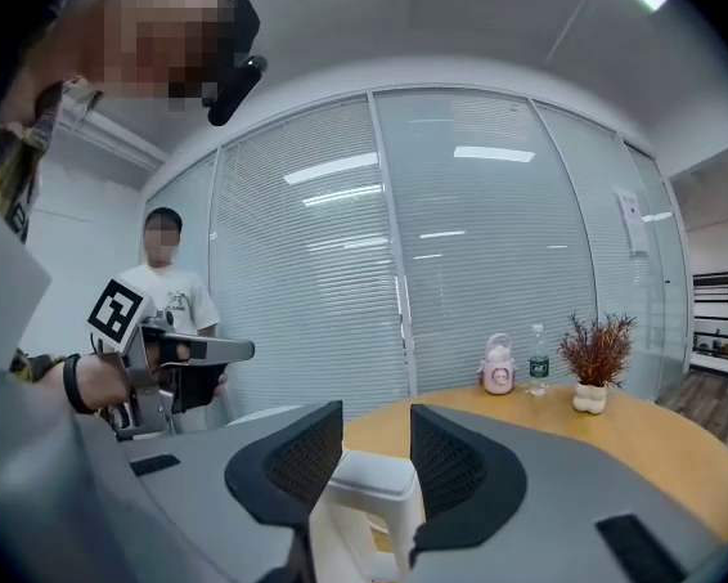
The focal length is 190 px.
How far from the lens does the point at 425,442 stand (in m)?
0.080

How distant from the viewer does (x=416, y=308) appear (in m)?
0.779

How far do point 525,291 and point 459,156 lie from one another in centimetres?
70.0

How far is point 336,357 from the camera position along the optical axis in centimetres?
82.5

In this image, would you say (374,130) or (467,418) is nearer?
(467,418)

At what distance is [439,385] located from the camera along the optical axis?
0.742m

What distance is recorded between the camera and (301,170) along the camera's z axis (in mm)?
901

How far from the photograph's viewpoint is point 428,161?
80.2cm

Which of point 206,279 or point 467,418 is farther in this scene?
point 206,279

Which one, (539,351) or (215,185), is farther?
(215,185)

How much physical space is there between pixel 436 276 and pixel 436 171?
0.492m

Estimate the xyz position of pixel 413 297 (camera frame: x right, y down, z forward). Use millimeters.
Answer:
(204, 25, 783)

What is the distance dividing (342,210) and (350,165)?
244mm

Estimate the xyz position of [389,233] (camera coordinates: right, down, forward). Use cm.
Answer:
(10.6, -25.0, 81.6)

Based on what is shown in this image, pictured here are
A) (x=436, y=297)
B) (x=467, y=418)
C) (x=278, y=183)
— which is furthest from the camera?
(x=278, y=183)

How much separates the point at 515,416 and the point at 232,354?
24.70 inches

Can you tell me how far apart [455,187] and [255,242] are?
99.5cm

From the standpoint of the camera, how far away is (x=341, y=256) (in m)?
0.843

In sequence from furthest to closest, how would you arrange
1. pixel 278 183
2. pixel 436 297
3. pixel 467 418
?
pixel 278 183
pixel 436 297
pixel 467 418

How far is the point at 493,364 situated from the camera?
508 mm

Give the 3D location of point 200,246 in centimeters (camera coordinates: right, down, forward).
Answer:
(-97.1, -28.1, 96.2)

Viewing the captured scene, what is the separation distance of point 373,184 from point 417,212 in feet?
0.792

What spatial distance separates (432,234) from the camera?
782 mm
